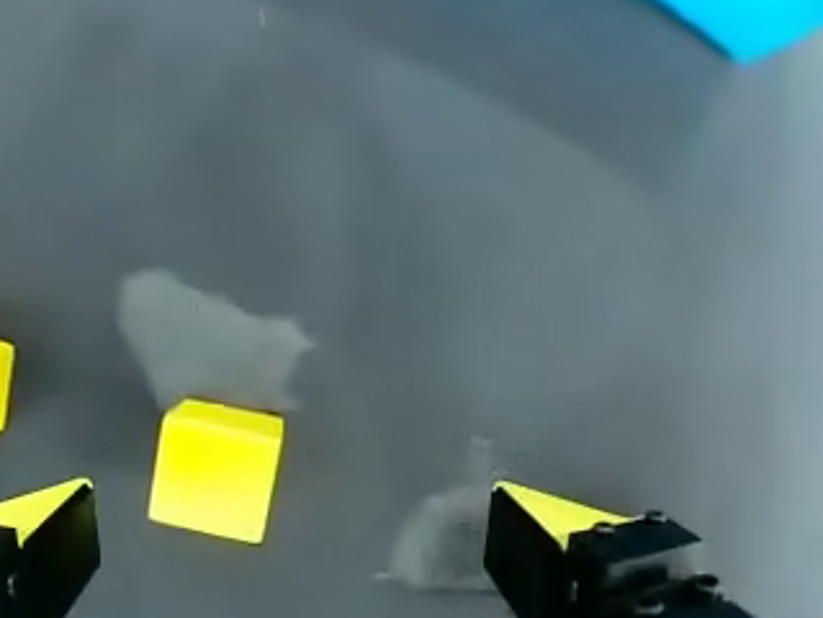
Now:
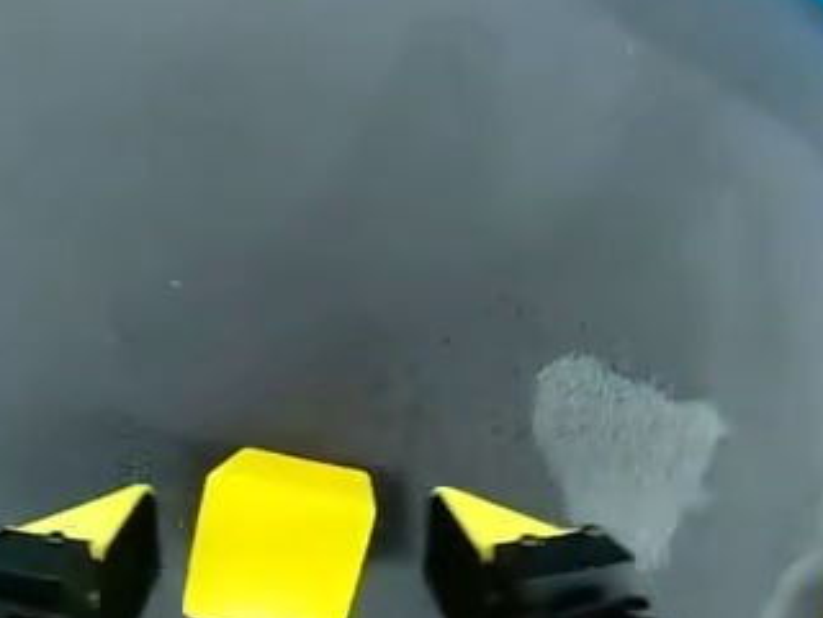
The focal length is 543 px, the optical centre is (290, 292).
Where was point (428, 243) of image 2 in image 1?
[59, 188]
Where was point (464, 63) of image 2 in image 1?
[110, 51]
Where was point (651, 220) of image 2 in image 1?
[245, 163]
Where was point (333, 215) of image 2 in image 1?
[5, 171]
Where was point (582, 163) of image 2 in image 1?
[186, 121]
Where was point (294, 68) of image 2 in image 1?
[0, 68]
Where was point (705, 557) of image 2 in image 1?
[306, 461]
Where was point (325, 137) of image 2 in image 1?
[8, 117]
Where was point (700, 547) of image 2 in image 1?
[297, 450]
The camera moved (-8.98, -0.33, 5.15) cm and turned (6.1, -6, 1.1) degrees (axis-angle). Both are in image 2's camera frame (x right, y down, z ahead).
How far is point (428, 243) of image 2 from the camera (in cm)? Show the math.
Same point in image 1: (59, 188)
Lens distortion: too large to triangulate
Estimated depth ≈ 12.2 cm
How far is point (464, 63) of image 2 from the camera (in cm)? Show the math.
Same point in image 1: (110, 51)
Lens distortion: too large to triangulate
Estimated depth ≈ 12.7 cm
